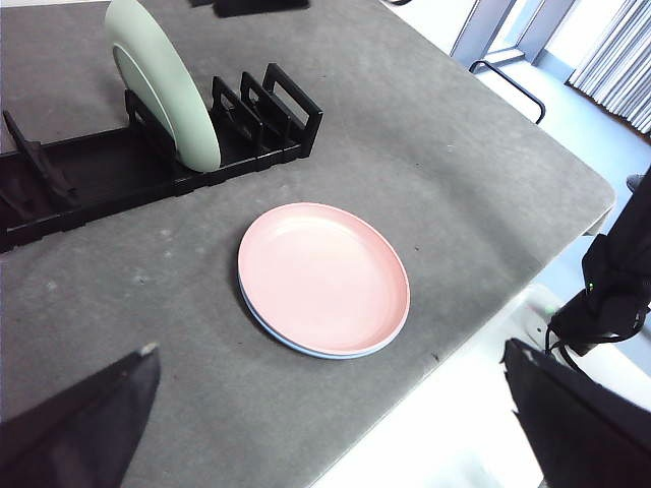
Q: Euclidean distance, fingertips → the pink plate at (320, 276), in inches? A rough figure will do. Tell me briefly.
A: The straight-line distance between the gripper tips and the pink plate at (320, 276) is 17 inches.
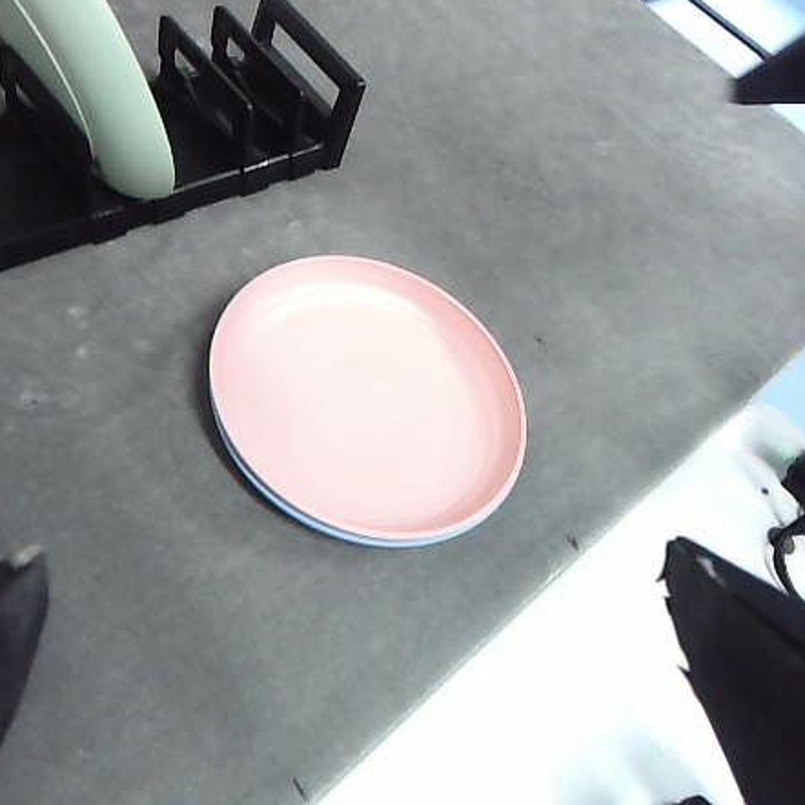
Q: Euclidean distance, fingertips → the pink plate at (366, 396), in inches? A rough figure will do. Tell me briefly.
A: The straight-line distance between the gripper tips and the pink plate at (366, 396) is 16 inches.
